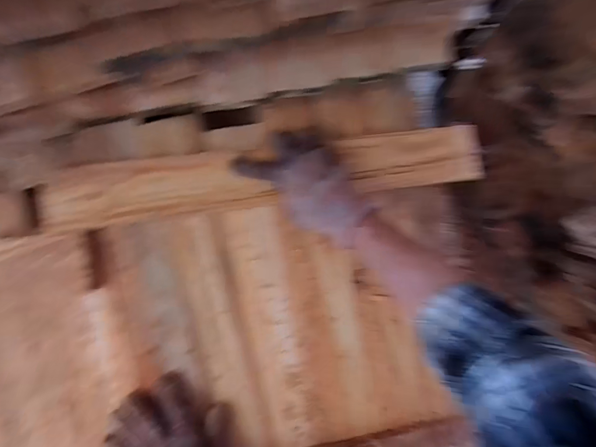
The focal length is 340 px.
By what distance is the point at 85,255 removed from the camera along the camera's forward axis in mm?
387

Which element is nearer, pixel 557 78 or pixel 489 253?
pixel 557 78

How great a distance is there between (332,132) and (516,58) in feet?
1.039

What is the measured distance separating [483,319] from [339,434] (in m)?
0.294

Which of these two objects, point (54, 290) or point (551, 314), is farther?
point (551, 314)

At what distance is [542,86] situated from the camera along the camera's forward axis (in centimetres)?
49.4

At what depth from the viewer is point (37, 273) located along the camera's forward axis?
14.92 inches

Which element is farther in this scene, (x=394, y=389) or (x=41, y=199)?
(x=394, y=389)

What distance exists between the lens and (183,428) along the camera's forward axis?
0.373 meters

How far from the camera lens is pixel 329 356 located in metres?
0.435

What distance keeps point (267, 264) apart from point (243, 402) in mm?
179

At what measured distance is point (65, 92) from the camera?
0.337 m

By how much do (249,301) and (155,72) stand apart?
0.273 meters

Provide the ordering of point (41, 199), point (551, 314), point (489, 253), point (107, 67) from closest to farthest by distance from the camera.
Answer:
1. point (107, 67)
2. point (41, 199)
3. point (551, 314)
4. point (489, 253)

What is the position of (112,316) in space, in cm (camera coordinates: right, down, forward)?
(-22.4, 11.3, 40.2)

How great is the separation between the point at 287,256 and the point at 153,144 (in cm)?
21.9

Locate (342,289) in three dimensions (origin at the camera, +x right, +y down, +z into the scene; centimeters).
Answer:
(5.8, 8.9, 44.3)

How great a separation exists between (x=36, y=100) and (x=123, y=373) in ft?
1.018

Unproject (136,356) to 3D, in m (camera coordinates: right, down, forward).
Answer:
(-0.197, 0.162, 0.403)

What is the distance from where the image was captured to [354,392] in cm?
43.6

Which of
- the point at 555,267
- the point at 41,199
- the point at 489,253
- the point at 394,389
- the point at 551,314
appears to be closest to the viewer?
the point at 41,199

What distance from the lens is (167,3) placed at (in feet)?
0.915

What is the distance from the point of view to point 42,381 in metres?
0.385
